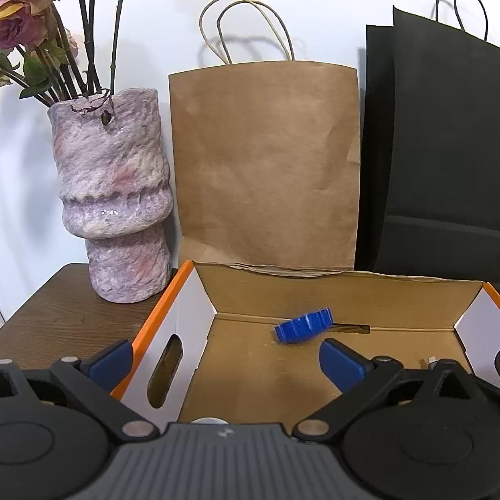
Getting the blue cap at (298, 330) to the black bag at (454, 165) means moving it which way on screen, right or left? right
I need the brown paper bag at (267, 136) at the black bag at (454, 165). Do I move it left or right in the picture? right
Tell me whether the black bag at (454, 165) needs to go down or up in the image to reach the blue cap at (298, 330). down
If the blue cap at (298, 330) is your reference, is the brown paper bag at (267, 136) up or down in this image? up
